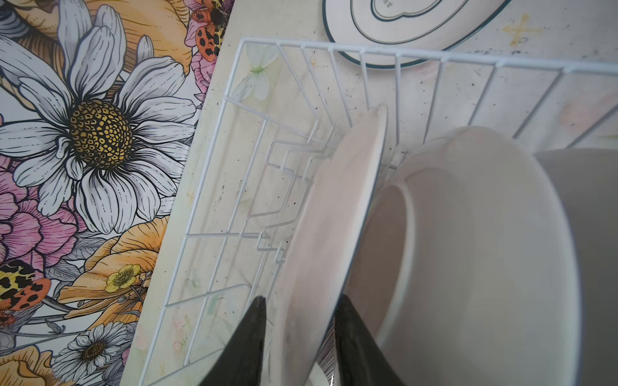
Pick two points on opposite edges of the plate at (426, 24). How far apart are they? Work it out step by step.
Physical span ≈ 17.1 cm
Opposite edges: (324, 25), (485, 25)
Span in the image = 485 - 324 = 161 px
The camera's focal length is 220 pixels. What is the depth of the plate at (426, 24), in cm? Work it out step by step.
Depth = focal length * physical span / span in the image = 220 * 17.1 / 161 = 23.4 cm
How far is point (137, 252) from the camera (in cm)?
46.1
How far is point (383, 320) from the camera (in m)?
0.096
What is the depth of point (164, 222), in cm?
48.6
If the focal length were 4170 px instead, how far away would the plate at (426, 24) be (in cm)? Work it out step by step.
Depth = focal length * physical span / span in the image = 4170 * 17.1 / 161 = 442.9 cm
